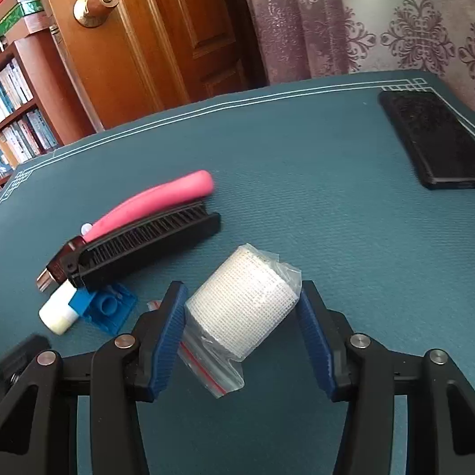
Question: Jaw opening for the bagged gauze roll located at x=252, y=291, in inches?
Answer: About 1.3 inches.

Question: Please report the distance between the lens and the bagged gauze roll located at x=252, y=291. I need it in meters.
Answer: About 0.104 meters.

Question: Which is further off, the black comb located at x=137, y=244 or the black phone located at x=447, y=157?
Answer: The black phone.

